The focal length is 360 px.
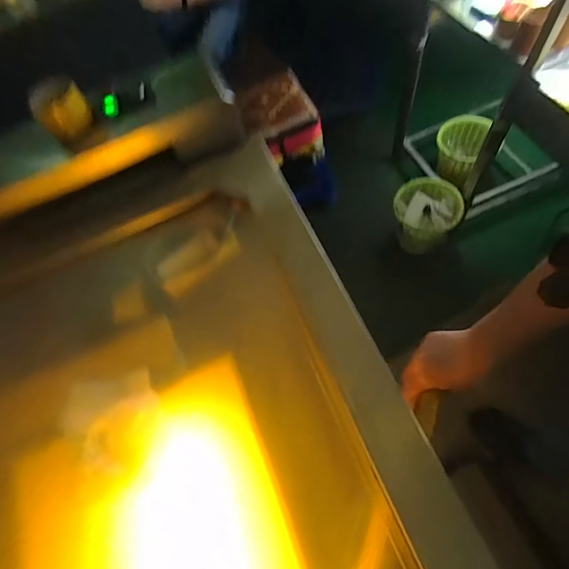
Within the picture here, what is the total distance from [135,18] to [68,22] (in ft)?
0.584

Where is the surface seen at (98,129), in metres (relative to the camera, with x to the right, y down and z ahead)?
(-0.328, -0.273, 0.633)

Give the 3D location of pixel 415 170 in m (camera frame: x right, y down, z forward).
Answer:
(0.640, -0.556, 1.758)

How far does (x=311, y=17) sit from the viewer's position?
4.930 ft

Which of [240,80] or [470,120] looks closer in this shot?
[470,120]

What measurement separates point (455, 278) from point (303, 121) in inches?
41.08

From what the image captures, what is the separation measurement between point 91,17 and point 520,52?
1.157 metres

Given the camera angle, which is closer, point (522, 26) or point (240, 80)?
point (522, 26)

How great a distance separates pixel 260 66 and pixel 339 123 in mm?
534

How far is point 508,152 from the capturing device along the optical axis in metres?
1.444

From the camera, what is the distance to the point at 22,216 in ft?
2.155

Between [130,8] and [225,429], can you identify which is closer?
[225,429]

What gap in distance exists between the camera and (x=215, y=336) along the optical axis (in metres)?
0.737

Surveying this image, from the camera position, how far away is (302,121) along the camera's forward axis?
1263 mm

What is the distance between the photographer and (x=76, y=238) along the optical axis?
69.8cm

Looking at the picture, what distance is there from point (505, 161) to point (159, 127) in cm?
140.1

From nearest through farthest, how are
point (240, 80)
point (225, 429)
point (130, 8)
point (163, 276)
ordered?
point (225, 429) < point (163, 276) < point (130, 8) < point (240, 80)

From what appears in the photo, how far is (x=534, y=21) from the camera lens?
2.860 feet

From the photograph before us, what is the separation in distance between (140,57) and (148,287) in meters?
0.846

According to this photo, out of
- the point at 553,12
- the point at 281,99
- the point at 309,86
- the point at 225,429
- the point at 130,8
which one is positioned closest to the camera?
the point at 225,429

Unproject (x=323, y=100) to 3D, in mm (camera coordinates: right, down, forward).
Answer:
(185, -883, 1726)

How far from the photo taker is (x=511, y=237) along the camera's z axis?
1.513m

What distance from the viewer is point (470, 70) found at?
4.492ft
